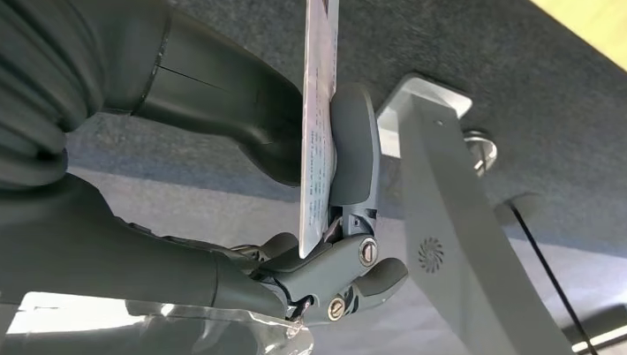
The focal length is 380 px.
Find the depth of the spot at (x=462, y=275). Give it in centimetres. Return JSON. {"result_cm": 87.7}
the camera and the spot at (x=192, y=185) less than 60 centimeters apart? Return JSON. {"result": false}
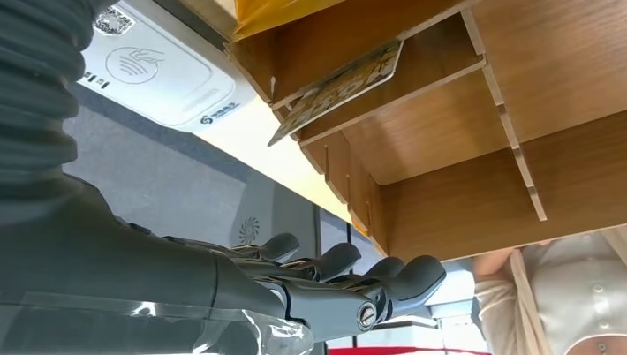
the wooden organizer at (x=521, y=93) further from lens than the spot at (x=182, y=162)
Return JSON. {"result": false}
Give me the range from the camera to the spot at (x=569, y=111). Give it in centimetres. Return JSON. {"result_cm": 21.4}
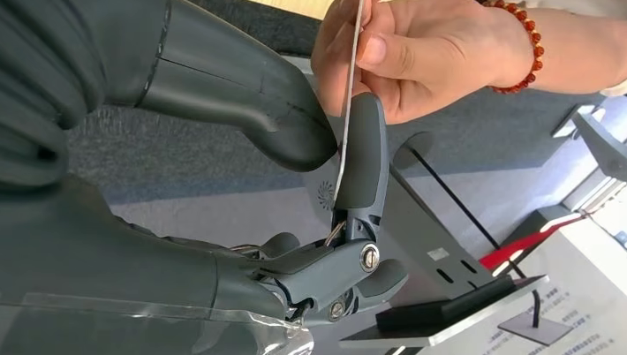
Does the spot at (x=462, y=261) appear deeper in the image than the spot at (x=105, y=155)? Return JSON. {"result": false}
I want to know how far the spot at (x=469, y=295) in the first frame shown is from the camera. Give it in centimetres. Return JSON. {"result_cm": 84.8}
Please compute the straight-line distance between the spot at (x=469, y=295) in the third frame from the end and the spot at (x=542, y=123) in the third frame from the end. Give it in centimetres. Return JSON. {"result_cm": 95.0}
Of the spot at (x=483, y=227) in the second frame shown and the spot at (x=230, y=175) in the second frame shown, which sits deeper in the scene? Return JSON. {"result": "spot at (x=230, y=175) in the second frame shown"}
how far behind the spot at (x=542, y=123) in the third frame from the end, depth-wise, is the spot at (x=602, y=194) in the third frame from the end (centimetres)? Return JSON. {"result_cm": 54.3}
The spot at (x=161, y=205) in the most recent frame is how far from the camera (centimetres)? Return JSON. {"result_cm": 164.9}
